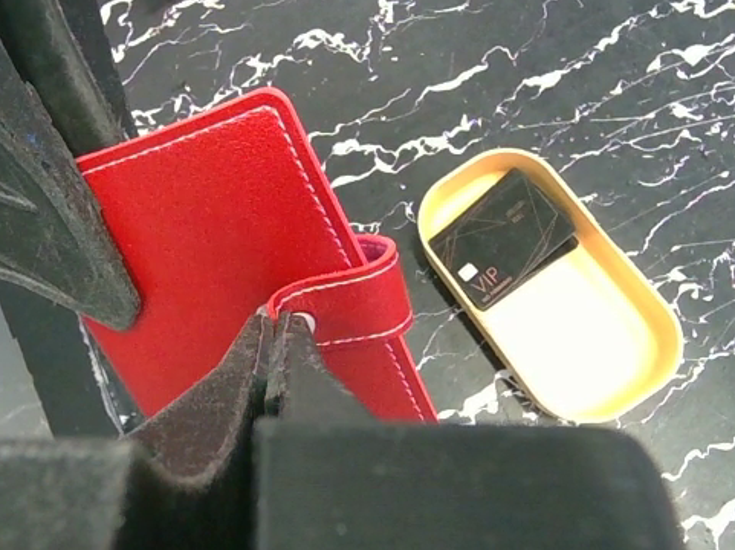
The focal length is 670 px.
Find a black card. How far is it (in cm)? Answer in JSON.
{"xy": [509, 236], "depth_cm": 45.7}
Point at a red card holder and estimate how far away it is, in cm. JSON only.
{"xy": [239, 243], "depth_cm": 14.9}
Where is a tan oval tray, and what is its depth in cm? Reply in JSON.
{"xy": [581, 329], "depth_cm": 45.3}
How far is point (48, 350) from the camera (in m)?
0.54
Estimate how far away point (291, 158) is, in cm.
13.9
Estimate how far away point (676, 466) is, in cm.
42.6
